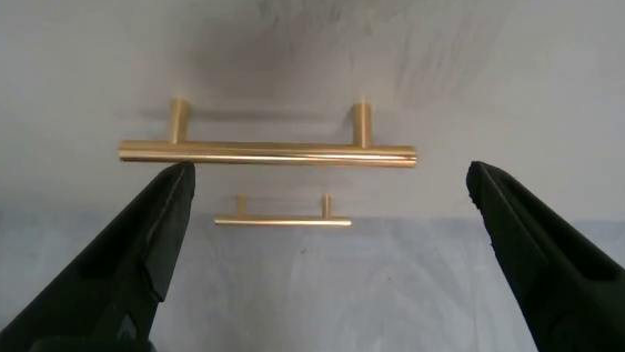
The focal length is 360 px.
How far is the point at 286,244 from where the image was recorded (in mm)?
595

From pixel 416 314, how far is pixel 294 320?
19.6cm

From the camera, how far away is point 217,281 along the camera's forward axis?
0.569m

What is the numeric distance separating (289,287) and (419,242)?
0.753 feet

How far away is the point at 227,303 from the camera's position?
560 mm

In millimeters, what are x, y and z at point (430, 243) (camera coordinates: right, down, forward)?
(199, 115, 619)

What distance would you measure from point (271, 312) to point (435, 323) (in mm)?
263

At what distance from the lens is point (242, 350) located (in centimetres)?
54.2

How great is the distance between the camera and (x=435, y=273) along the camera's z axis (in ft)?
1.988

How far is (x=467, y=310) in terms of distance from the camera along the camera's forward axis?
0.595m

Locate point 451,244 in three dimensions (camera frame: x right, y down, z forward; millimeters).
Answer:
(236, 117, 623)

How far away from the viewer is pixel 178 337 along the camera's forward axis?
539 millimetres

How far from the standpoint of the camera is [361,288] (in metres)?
0.586

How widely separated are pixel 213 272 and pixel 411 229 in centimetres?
33.3
